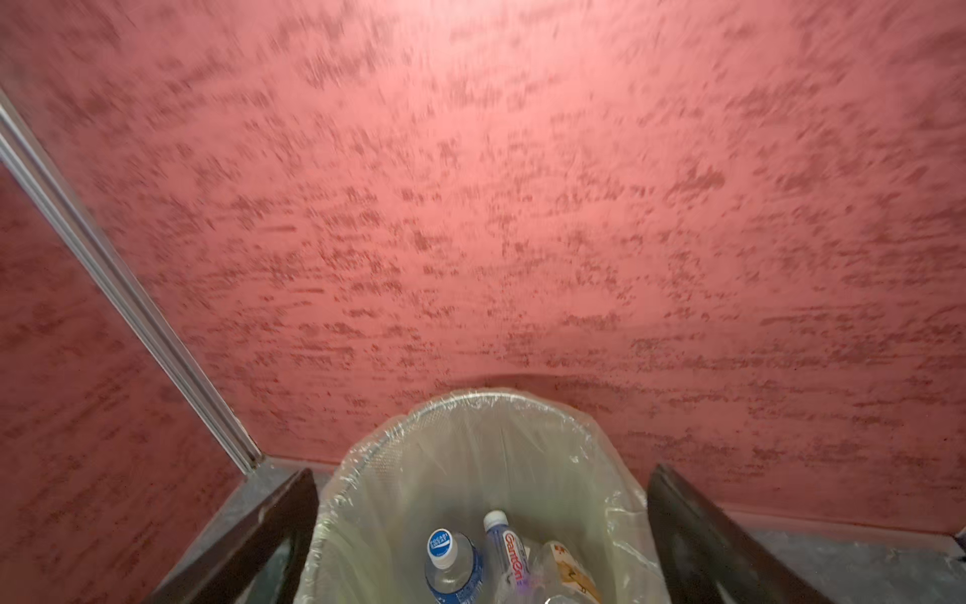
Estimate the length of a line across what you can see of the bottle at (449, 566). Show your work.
Real size ≈ 6.6 cm
Edge pixels: (425, 566), (483, 566)
Size in pixels = 483 - 425 = 58 px
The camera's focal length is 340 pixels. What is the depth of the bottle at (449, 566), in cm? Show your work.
Distance from the camera = focal length · real size / size in pixels = 340 · 6.6 / 58 = 38.7 cm
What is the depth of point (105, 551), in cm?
54.7
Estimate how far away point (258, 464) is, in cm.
75.3
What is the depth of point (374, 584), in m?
0.31
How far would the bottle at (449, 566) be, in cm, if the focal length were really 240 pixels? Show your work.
Distance from the camera = focal length · real size / size in pixels = 240 · 6.6 / 58 = 27.3 cm
